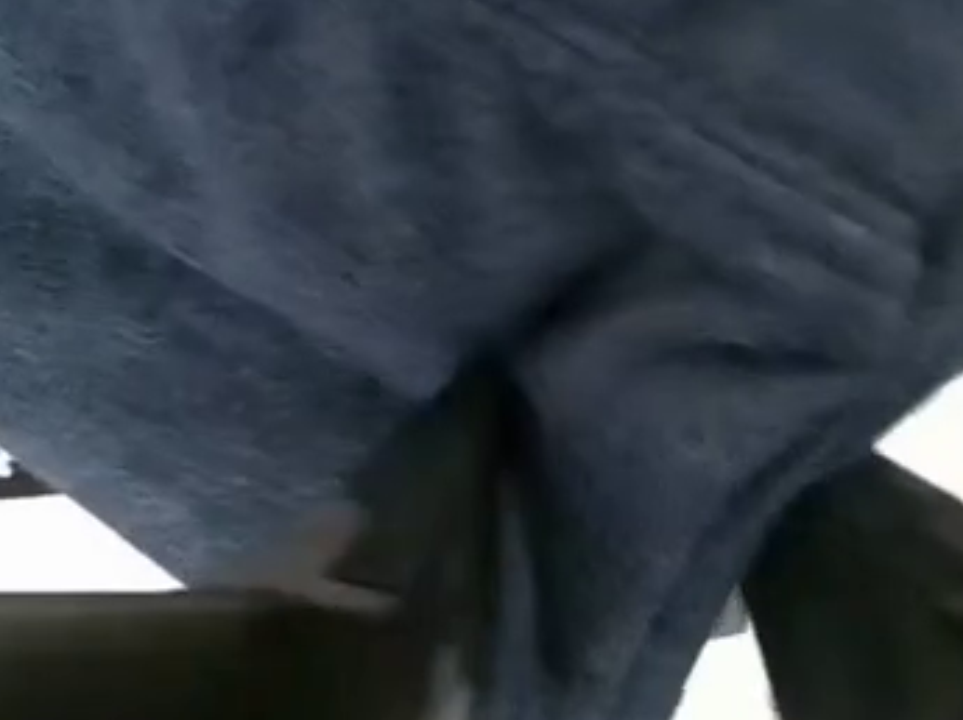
<question>Compute the x-y correction (gripper frame, no approach) needed to point the gripper at the grey garment seen at (238,87). I need it in cm.</question>
<answer>left: 4.0 / up: 3.9</answer>
